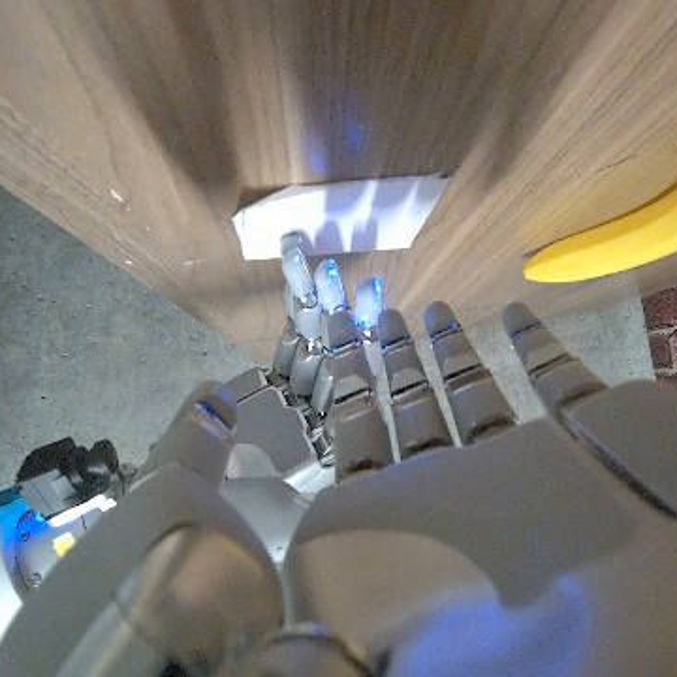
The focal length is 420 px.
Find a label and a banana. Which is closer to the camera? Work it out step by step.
Label: at (337, 217), depth ≈ 23.0 cm
Banana: at (645, 226), depth ≈ 27.6 cm
Depths: 23.0 < 27.6
Closer to the camera: label
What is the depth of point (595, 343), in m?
0.819
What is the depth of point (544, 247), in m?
0.353
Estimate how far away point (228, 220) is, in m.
0.215
